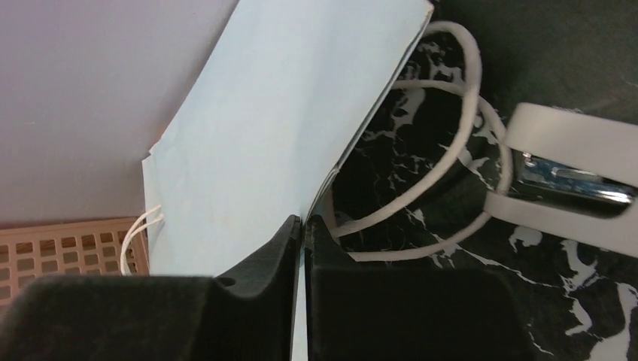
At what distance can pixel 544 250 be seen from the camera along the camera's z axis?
0.125 meters

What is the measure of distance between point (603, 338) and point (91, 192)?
469 mm

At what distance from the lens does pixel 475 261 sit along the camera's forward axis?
0.472 feet

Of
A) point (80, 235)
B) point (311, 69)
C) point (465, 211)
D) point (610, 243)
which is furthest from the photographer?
point (80, 235)

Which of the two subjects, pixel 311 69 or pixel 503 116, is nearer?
pixel 503 116

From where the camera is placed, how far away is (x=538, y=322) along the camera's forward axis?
5.01 inches

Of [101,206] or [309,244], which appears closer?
[309,244]

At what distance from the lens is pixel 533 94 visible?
125 mm

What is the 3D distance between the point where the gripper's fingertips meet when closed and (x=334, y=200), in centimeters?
5.5

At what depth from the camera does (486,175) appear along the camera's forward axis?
13.8cm

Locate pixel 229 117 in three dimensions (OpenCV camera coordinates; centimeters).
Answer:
(-7.0, -5.1, 25.0)

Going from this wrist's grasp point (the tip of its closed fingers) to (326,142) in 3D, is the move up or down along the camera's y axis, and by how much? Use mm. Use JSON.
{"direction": "up", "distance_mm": 38}

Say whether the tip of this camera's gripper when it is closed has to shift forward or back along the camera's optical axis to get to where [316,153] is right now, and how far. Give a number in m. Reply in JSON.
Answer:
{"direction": "forward", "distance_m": 0.021}

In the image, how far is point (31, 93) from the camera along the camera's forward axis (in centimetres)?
25.9

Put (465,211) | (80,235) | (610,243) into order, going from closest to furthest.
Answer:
(610,243)
(465,211)
(80,235)

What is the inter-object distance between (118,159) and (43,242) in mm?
149

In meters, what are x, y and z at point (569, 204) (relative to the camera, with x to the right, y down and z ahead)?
(0.079, 0.006, 0.102)

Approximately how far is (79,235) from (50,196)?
0.070 m

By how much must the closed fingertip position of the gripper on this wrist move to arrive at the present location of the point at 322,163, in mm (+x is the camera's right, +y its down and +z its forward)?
(9, -28, 15)

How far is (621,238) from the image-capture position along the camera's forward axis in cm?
9.0

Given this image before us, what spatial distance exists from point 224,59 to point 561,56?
231 millimetres

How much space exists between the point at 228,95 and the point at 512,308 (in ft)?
0.839

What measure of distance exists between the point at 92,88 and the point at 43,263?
0.241 m

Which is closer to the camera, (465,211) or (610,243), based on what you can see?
(610,243)

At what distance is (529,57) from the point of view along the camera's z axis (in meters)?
0.126

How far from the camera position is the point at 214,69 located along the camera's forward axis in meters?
0.282

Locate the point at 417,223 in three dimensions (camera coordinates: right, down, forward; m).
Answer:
(0.049, 0.020, 0.163)
